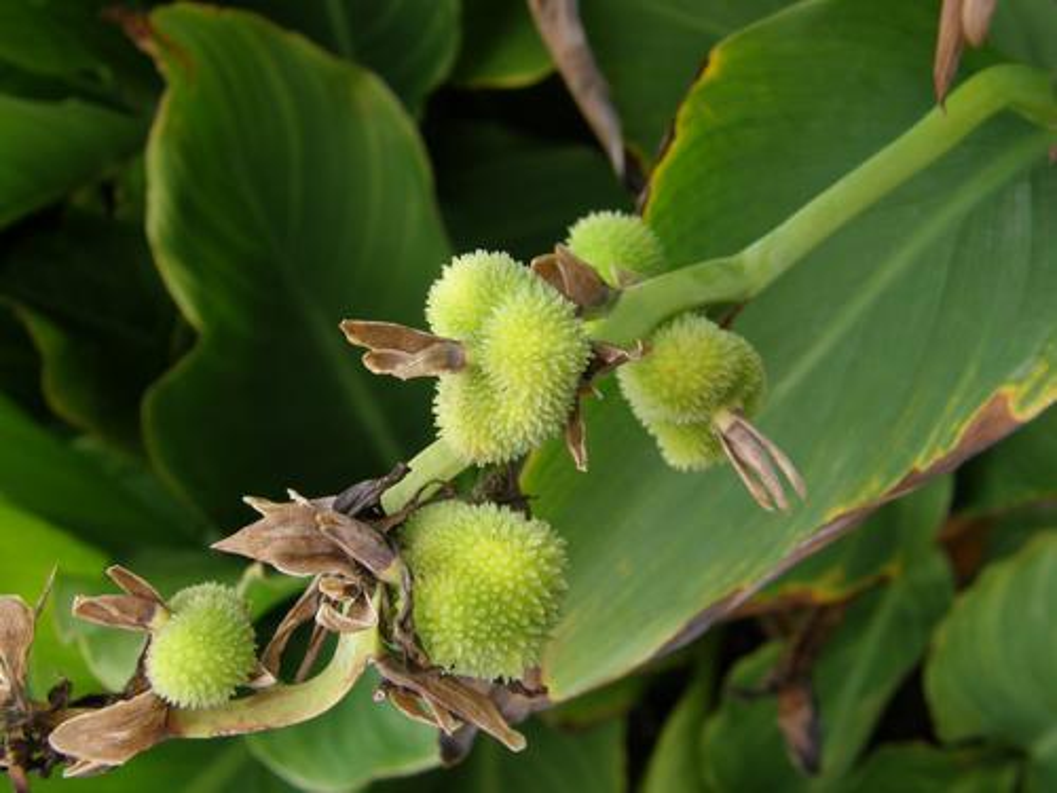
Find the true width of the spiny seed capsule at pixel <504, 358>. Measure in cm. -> 2.9 centimetres.
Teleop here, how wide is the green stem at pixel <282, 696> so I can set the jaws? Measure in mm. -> 6 millimetres.
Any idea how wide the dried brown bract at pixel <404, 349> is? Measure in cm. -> 0.7 centimetres.
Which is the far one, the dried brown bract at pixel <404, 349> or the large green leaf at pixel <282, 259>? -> The large green leaf.
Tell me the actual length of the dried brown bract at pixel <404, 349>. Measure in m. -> 0.018 metres.
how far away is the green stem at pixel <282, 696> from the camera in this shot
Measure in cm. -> 31.1 centimetres.
